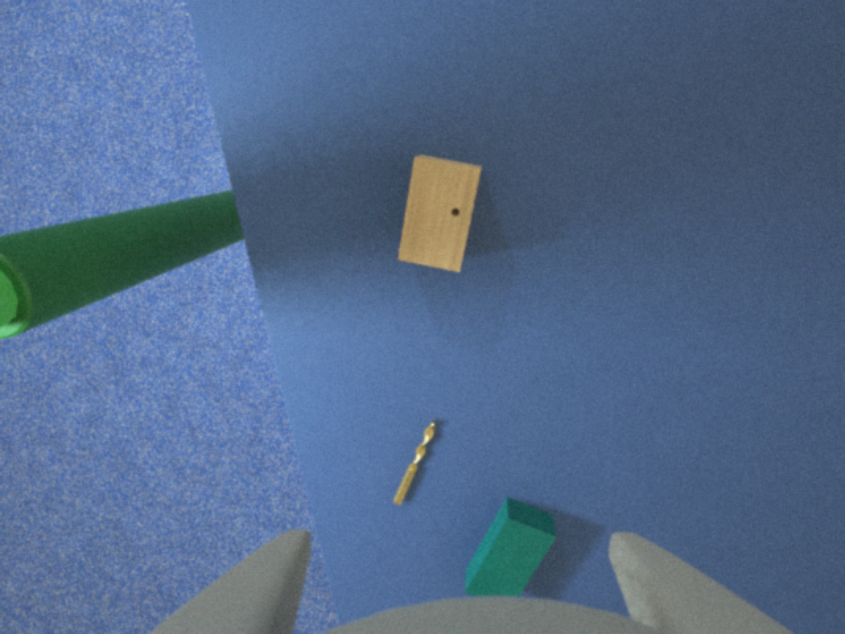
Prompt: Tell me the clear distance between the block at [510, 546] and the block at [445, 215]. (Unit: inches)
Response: around 9.4 inches

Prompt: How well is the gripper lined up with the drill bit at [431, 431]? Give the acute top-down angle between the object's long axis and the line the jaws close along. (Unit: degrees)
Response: around 70 deg

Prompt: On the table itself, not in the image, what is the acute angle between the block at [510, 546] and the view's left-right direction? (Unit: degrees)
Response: around 69 deg

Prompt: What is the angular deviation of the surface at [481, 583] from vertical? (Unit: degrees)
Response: around 89 deg

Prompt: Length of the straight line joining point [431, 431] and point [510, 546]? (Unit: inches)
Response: around 5.1 inches

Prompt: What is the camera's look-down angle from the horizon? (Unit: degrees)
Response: around 70 deg

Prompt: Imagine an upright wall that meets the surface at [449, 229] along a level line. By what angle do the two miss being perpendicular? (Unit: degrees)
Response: around 0 deg

